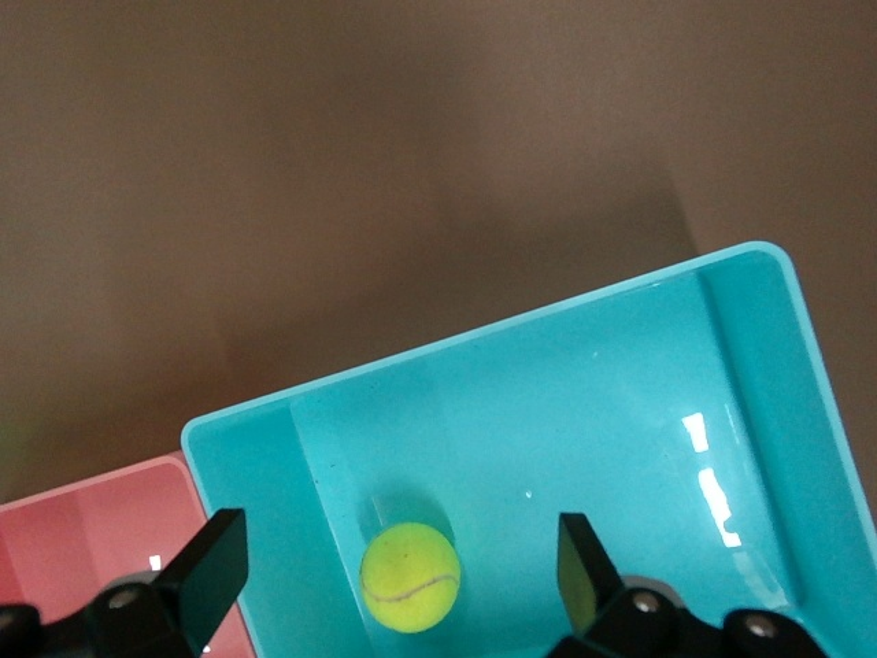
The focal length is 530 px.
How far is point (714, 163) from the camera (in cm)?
30.5
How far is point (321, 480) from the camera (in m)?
0.39
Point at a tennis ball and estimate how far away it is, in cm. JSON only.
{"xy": [409, 577], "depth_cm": 31.9}
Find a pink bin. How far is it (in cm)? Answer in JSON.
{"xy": [82, 549], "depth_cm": 44.8}
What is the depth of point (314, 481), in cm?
39.2
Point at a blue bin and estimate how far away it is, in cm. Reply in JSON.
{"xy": [589, 411], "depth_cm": 34.1}
